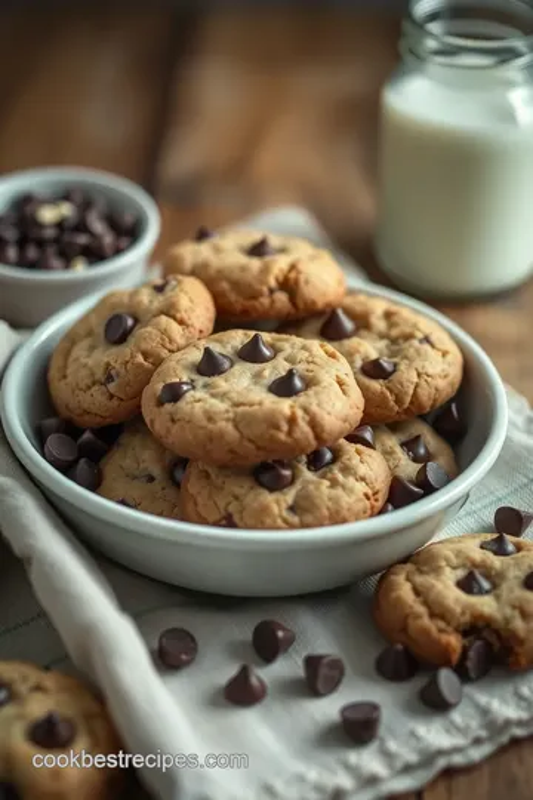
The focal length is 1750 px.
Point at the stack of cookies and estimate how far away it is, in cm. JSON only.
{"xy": [255, 391], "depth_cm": 52.8}
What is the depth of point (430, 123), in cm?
68.9
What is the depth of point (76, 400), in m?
0.565
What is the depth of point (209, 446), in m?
0.513
